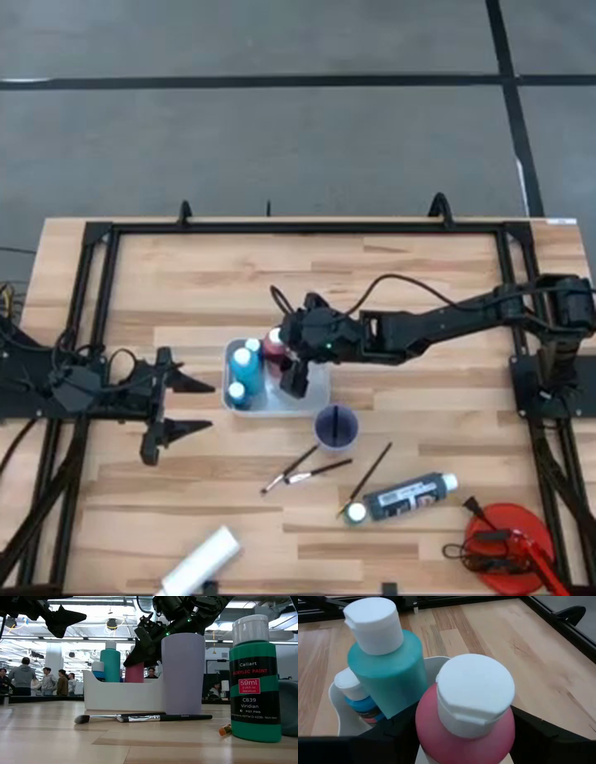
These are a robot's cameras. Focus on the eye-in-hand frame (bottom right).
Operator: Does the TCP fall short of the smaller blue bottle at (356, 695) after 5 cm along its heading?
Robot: no
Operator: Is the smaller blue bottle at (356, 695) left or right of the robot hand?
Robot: left
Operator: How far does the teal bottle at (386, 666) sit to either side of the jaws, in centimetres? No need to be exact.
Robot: left by 5
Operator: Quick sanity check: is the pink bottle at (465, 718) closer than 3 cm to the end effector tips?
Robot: no
